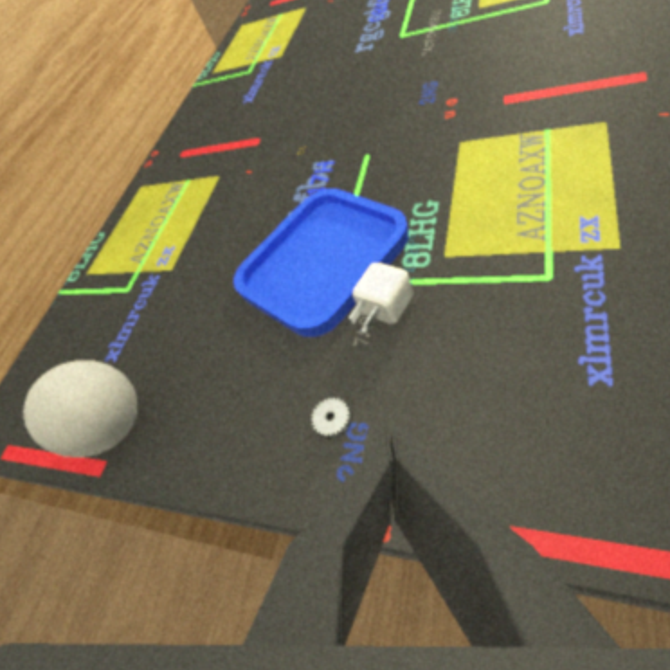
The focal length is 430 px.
- Measure the tray at pixel column 319, row 260 to the gear at pixel column 335, row 424, straight line.
a: 3 inches
b: 12 inches
c: 6 inches
- c
- Need to know if the tray at pixel column 319, row 260 is further from the camera than the spot at pixel column 157, row 90.
a: Yes
b: No
- b
- How far away from the viewer does the gear at pixel column 335, row 424 sit?
a: 11 inches
b: 6 inches
c: 3 inches
d: 2 inches
- a
- Determine whether the ball at pixel column 80, row 409 is positioned at a distance of less than 30 inches from the camera.
a: No
b: Yes
- b
